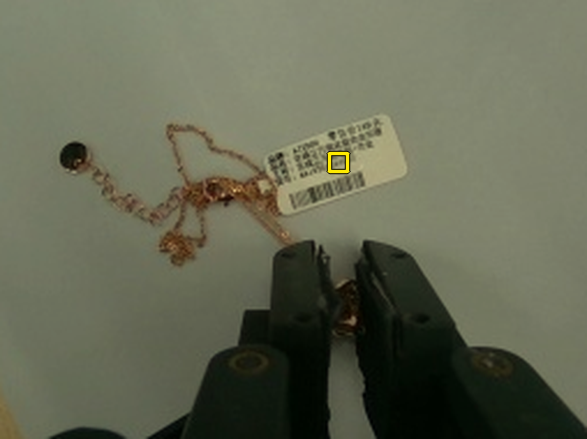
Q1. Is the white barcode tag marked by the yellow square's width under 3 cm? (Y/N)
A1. Y

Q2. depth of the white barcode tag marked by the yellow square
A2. Around 11.4 cm

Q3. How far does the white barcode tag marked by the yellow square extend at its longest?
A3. Around 2.9 cm

